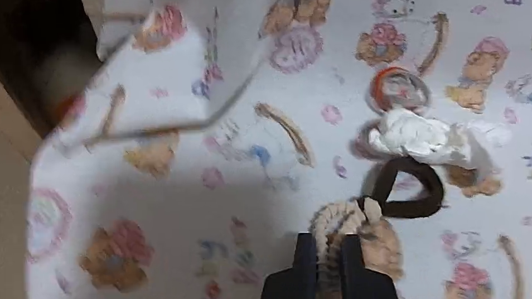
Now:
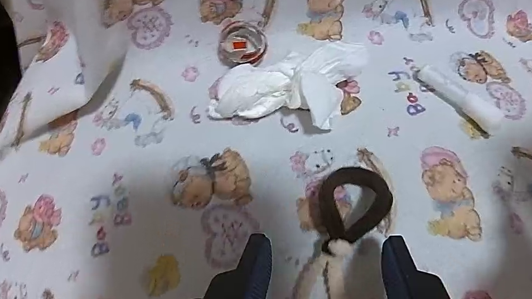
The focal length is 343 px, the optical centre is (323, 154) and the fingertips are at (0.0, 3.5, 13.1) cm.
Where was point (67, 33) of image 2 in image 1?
[185, 24]
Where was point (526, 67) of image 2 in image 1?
out of view
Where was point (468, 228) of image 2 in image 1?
out of view
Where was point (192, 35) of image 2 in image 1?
[339, 70]
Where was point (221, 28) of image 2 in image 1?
[375, 70]
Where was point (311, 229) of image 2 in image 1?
out of view
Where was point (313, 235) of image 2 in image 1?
out of view
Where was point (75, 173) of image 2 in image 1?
[176, 204]
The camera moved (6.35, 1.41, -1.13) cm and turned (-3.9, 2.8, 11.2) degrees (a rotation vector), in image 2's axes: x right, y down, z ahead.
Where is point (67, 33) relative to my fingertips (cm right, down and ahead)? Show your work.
Match in image 1: (185, 24)
Lens distortion: too large to triangulate
Depth by eye ≈ 14.5 cm
Right of the camera ≈ -14.5 cm
Down from the camera ≈ -6.9 cm
From the fingertips = (right, down, depth) - fingertips = (-14.5, -6.9, 14.5) - (0.0, 3.5, 13.1) = (-14.5, -10.4, 1.4) cm
Would the fingertips close on that exact spot? no
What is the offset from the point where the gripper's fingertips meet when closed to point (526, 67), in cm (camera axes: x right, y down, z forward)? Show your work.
Match in image 1: out of view, so can't triangulate
Depth by eye ≈ 19.7 cm
Right of the camera ≈ 13.8 cm
Down from the camera ≈ -5.9 cm
From the fingertips = (right, down, depth) - fingertips = (13.8, -5.9, 19.7) - (0.0, 3.5, 13.1) = (13.8, -9.4, 6.6) cm
Would the fingertips close on that exact spot? no
